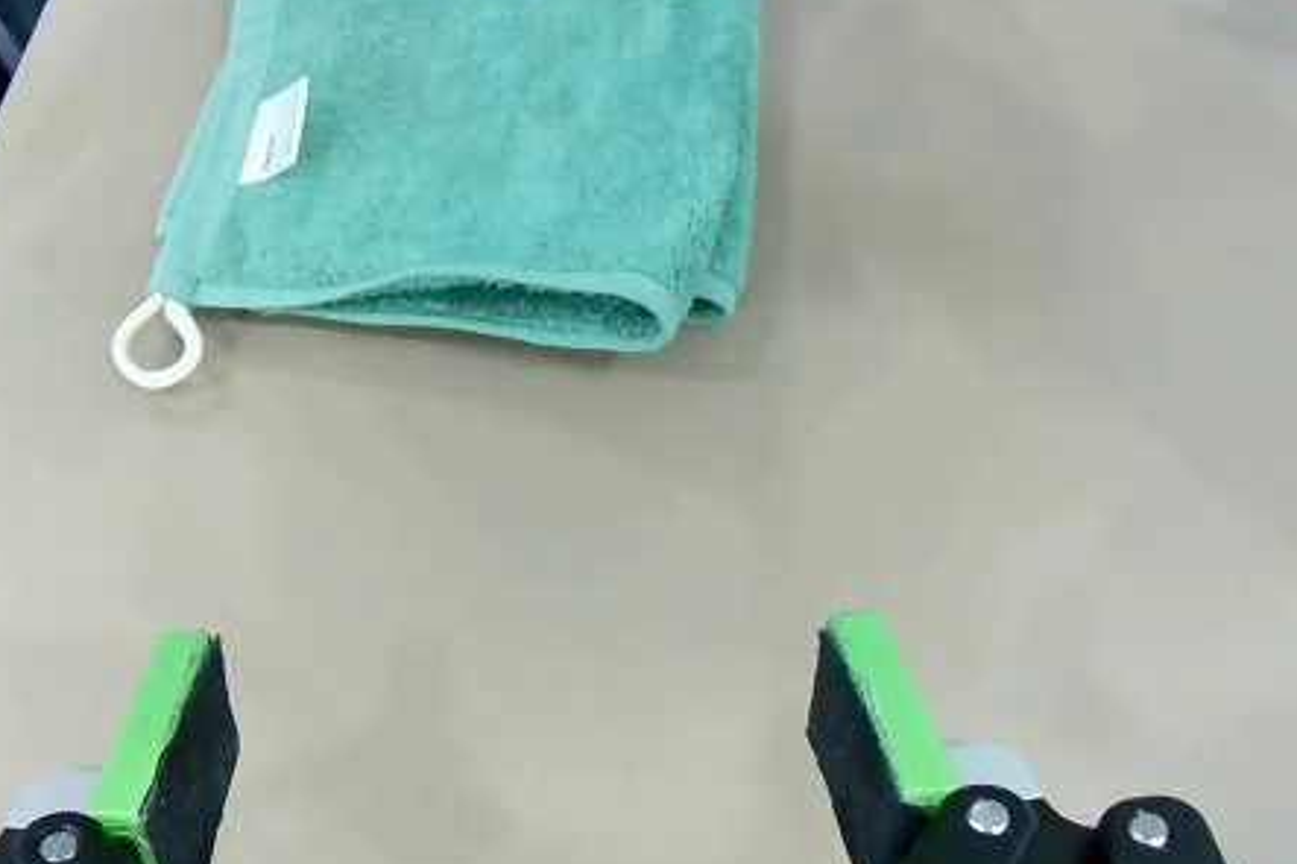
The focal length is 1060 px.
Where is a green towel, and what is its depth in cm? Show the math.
Location: (528, 162)
Edge pixels: (214, 90), (753, 149)
Size in pixels = √((753 - 214)² + (149 - 90)²) = 542 px
Physical size ≈ 19.8 cm
Depth = focal length × physical size / size in pixels = 1060 × 19.8 / 542 = 38.7 cm
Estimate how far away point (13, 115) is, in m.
0.384
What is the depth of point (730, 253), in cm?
34.1
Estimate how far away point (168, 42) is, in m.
0.393
